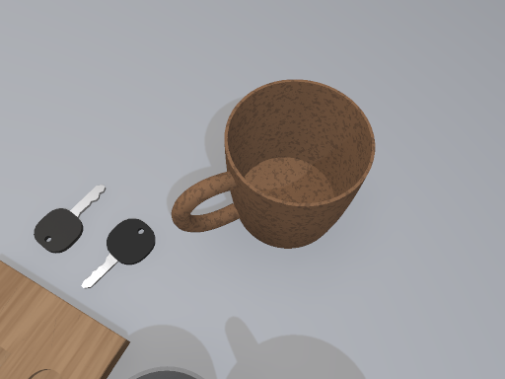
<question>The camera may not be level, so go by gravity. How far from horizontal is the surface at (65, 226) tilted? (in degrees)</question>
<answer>0°.</answer>
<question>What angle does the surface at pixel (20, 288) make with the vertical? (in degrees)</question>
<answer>90°.</answer>
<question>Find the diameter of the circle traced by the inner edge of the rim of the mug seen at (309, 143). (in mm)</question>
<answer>73 mm.</answer>
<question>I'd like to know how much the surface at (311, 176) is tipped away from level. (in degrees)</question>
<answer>0°.</answer>
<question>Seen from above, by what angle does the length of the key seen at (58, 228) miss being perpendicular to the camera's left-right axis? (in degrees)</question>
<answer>34°.</answer>
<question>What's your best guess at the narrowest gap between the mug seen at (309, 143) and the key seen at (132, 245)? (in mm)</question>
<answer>30 mm.</answer>
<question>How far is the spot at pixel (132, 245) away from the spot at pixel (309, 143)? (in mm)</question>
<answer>128 mm.</answer>
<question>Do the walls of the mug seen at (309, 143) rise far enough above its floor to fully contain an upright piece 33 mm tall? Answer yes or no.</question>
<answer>Yes.</answer>
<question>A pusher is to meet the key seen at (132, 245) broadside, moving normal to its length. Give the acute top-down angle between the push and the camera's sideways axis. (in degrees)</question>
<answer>37°.</answer>
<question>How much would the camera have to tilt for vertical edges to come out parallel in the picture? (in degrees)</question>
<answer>63°.</answer>
